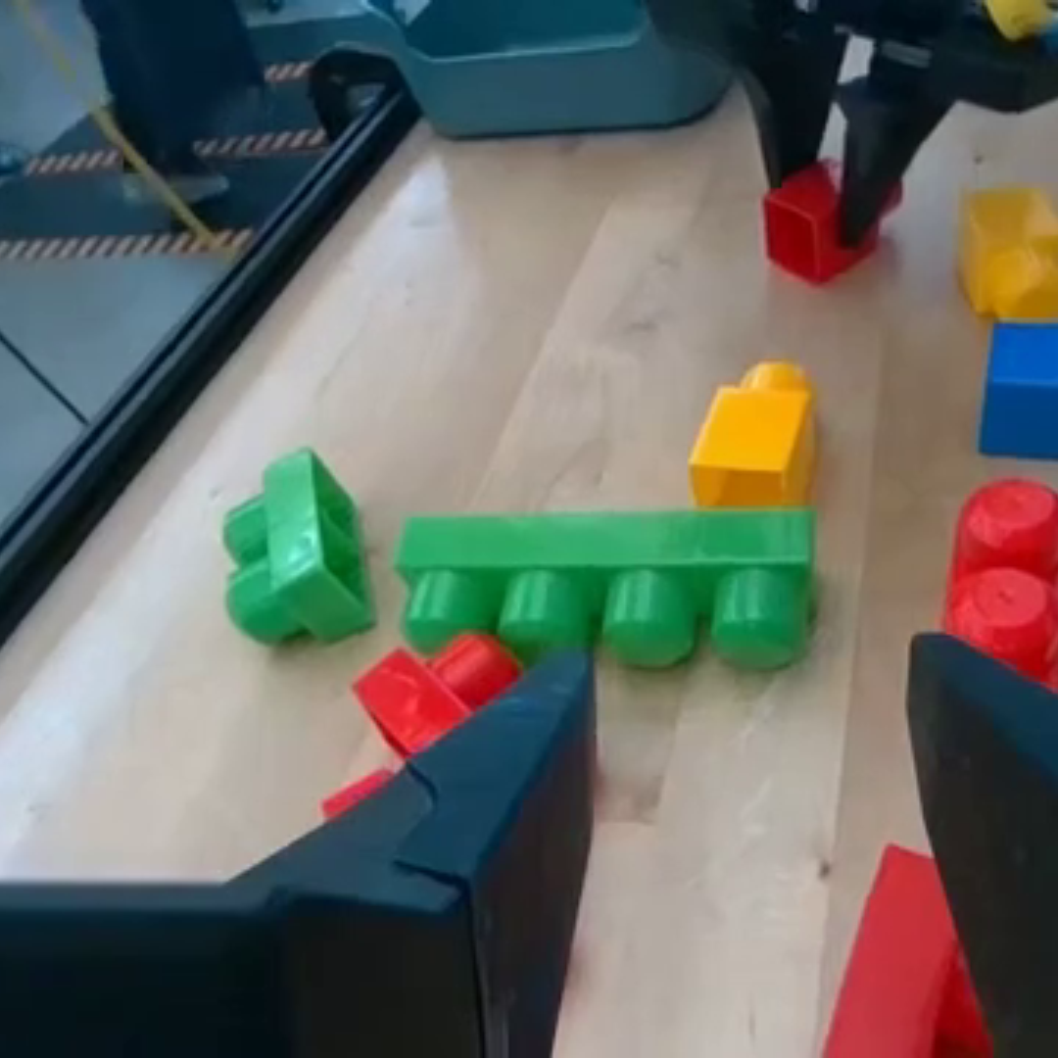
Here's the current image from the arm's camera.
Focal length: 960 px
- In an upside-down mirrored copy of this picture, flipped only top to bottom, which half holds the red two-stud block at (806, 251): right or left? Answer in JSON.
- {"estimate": "right"}
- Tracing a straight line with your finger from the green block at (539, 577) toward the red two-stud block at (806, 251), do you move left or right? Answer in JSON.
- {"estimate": "right"}
